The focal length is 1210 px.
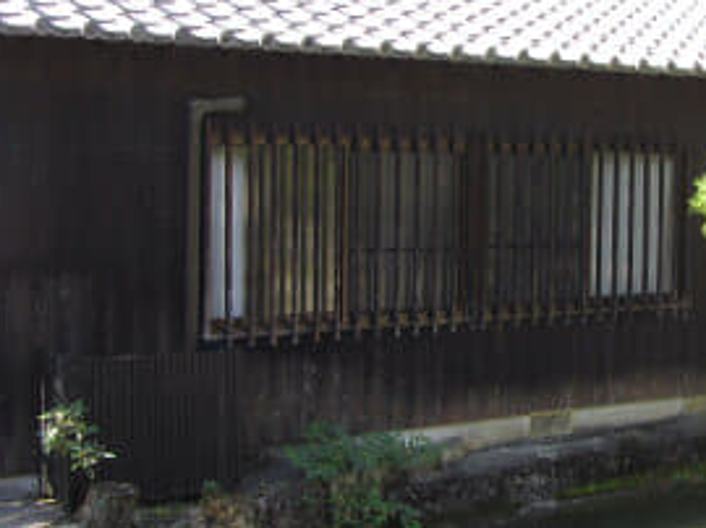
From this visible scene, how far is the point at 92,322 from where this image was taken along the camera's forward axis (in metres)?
7.74

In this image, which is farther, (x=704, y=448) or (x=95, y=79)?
(x=704, y=448)

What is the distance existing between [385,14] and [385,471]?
10.1 feet

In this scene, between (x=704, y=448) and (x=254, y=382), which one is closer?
(x=254, y=382)

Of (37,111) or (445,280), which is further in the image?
(445,280)

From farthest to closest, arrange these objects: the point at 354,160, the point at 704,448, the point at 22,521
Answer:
the point at 704,448
the point at 354,160
the point at 22,521

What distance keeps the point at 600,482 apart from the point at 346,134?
3.40 metres

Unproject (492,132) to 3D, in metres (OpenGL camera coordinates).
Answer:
(1.03, 0.97, -8.86)

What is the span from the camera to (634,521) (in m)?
8.91

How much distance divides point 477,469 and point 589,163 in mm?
2510

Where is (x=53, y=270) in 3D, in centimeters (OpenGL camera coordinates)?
(-176, -3, -760)

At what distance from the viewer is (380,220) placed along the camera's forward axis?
336 inches

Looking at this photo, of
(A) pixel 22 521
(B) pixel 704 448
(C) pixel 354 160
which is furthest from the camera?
(B) pixel 704 448

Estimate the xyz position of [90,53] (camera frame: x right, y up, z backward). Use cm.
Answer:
(-156, 128, -760)

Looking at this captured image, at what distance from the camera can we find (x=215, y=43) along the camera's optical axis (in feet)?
23.5

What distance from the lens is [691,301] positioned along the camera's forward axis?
389 inches

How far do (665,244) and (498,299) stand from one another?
68.1 inches

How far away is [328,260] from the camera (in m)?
8.30

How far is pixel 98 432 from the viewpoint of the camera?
24.1 feet

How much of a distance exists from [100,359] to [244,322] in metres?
1.09

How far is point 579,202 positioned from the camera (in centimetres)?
931

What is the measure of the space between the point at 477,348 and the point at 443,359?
0.30 metres

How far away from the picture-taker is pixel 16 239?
749 cm
